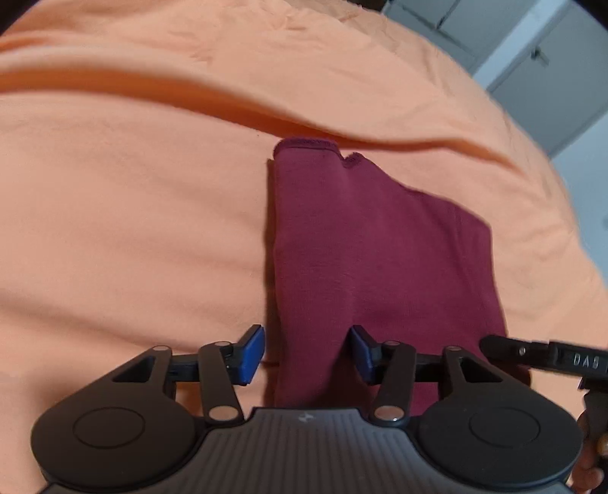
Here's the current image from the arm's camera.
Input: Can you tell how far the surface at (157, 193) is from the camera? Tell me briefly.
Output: From the lens, the surface at (157, 193) is about 14.4cm away.
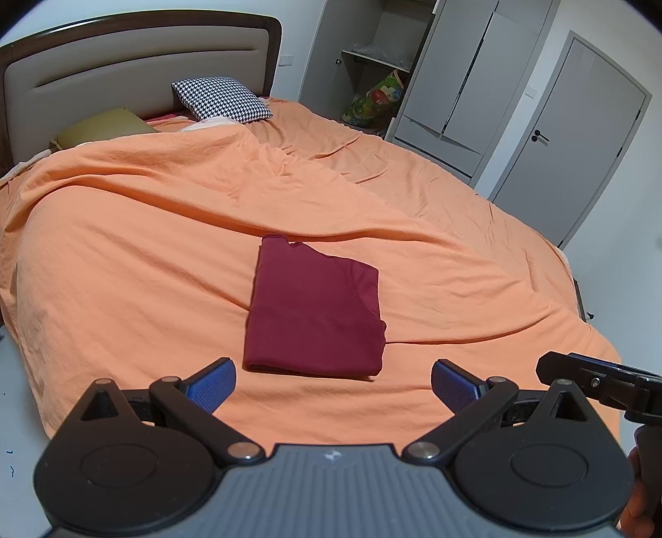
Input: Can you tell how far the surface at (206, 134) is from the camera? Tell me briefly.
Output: From the lens, the surface at (206, 134) is about 71.6cm away.
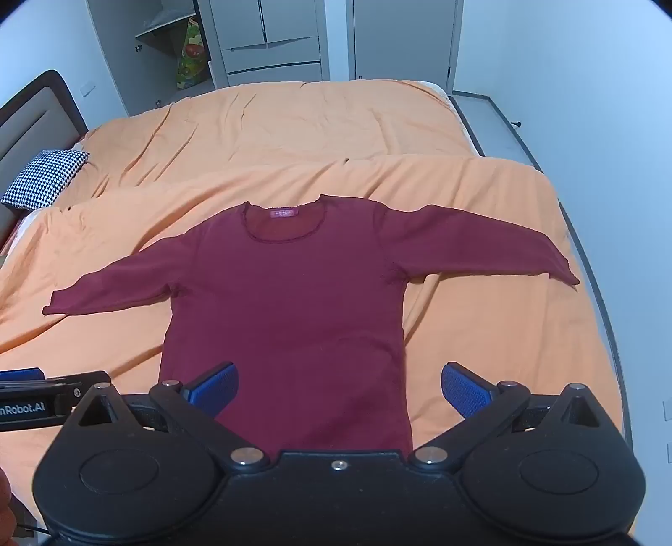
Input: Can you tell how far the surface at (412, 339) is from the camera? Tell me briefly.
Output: From the lens, the surface at (412, 339) is about 48.0cm away.
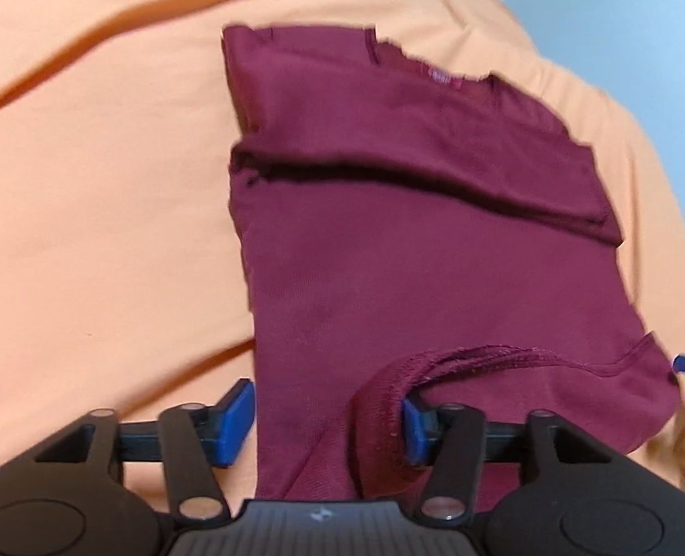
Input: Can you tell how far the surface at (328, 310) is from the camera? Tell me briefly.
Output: From the lens, the surface at (328, 310) is about 23.8cm away.
